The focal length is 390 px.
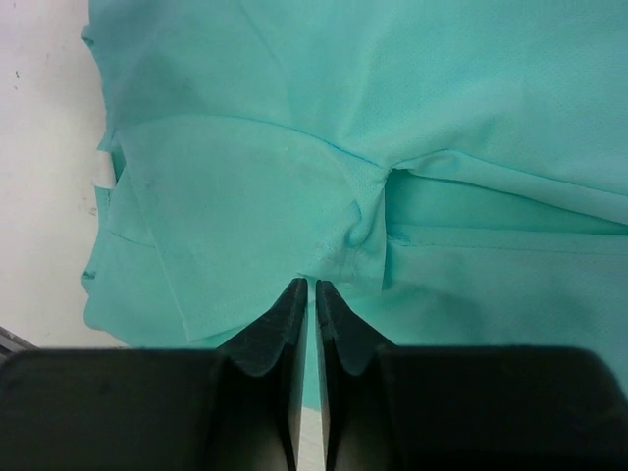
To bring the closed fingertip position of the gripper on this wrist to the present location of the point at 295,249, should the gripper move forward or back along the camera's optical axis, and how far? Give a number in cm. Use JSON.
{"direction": "forward", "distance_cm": 5.7}

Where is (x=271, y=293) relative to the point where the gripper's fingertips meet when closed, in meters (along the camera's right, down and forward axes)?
(-0.020, 0.014, 0.065)

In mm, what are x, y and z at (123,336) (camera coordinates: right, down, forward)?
(-133, 72, 271)

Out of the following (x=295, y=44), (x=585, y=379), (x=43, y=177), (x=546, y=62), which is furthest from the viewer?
(x=43, y=177)

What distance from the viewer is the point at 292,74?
7.95 inches

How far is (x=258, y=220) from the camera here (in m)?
0.214

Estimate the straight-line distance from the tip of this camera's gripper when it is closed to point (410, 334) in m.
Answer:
0.068

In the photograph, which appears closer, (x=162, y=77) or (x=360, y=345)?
(x=360, y=345)

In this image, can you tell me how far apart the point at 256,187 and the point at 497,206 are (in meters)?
0.120

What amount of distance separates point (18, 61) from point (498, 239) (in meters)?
0.378

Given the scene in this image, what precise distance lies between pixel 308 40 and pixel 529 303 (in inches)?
6.42

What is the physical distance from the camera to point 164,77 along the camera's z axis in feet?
0.757

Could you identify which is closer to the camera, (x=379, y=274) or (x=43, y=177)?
(x=379, y=274)

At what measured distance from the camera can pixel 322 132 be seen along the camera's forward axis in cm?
19.3

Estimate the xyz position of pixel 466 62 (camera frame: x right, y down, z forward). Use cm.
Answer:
(6.6, -7.4, 16.4)

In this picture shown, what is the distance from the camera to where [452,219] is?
0.176 m

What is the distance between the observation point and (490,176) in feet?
0.534

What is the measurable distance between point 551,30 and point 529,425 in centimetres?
17.5

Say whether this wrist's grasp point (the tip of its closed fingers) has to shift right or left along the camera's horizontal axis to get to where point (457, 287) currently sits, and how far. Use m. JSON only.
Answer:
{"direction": "right", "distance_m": 0.068}

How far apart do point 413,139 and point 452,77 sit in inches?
1.25

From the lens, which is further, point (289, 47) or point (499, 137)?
point (289, 47)

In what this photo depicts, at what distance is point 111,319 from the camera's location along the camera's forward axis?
0.277m

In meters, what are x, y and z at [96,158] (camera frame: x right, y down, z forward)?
(-0.155, -0.054, 0.275)

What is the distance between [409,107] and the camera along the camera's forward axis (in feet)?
0.568

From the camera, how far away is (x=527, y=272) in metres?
0.162

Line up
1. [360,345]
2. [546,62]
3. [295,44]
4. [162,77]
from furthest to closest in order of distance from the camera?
1. [162,77]
2. [295,44]
3. [546,62]
4. [360,345]

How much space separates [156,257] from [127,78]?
0.115m
